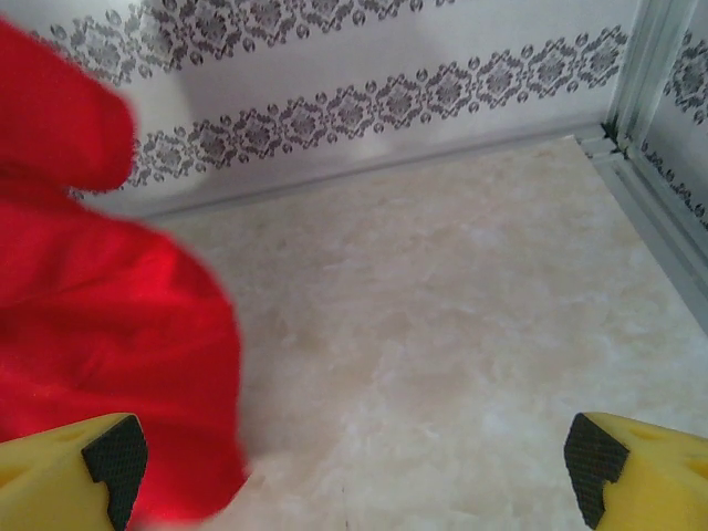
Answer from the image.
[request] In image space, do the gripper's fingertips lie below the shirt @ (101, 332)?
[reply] yes
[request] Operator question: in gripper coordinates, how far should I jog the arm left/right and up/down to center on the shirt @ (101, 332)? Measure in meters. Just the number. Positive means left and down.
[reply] (0.133, 0.055)
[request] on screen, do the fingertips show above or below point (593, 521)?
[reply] above
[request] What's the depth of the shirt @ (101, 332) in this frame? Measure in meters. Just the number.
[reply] 0.226
